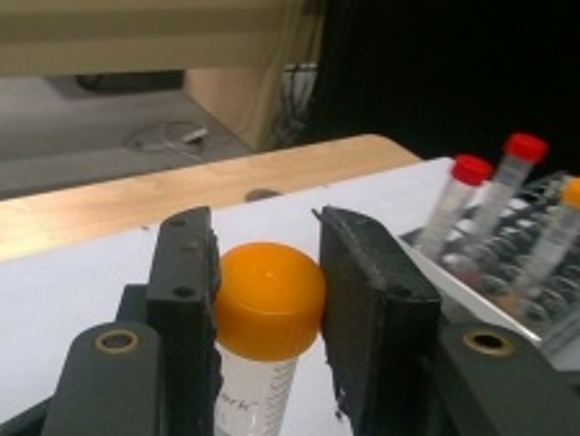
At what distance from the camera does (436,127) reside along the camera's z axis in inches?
55.91

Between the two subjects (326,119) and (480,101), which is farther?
(326,119)

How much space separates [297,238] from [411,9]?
43.45 inches

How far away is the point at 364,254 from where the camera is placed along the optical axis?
0.09m

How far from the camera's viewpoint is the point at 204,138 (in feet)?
7.04

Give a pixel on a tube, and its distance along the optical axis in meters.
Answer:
(256, 375), 0.100 meters

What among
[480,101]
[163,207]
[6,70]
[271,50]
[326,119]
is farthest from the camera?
[271,50]

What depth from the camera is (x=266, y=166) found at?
619 millimetres

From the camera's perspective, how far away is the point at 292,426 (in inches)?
12.52

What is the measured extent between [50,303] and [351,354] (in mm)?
310

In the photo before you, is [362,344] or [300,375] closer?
[362,344]

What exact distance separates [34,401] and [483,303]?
260 mm

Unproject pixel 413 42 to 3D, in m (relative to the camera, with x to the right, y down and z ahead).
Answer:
(0.290, -0.419, 1.423)

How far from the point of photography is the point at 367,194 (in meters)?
0.57

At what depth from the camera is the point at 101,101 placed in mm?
2220

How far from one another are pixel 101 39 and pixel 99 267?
1321mm

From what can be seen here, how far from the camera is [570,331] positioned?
0.38 meters

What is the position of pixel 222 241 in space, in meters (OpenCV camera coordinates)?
(-0.055, 0.019, 0.449)
